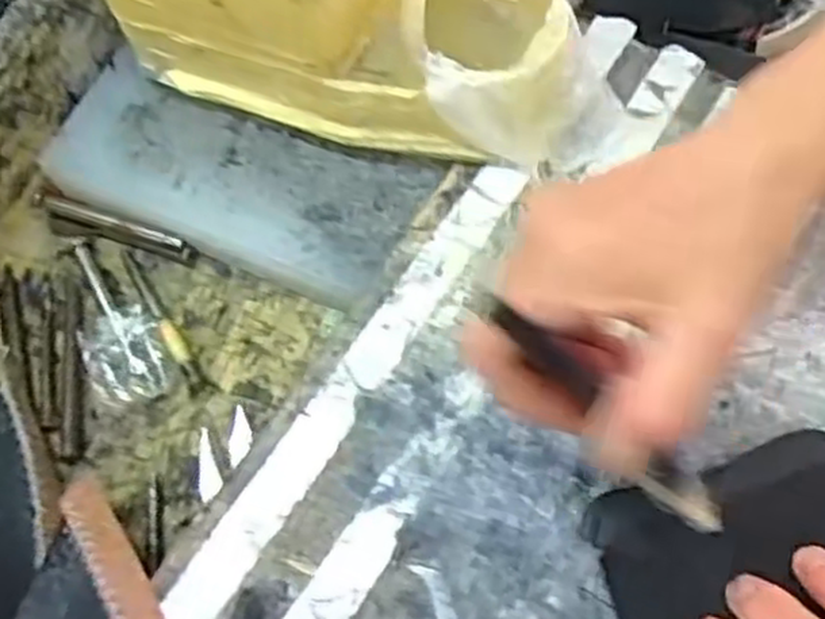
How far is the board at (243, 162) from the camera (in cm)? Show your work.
Edge pixels: (79, 101), (403, 237)
Actual size ~ 16.8 cm
Size in pixels = sqrt((403 - 79)**2 + (237 - 101)**2) = 351 px
Focal length ~ 850 px
Depth = focal length * actual size / size in pixels = 850 * 16.8 / 351 = 40.7 cm
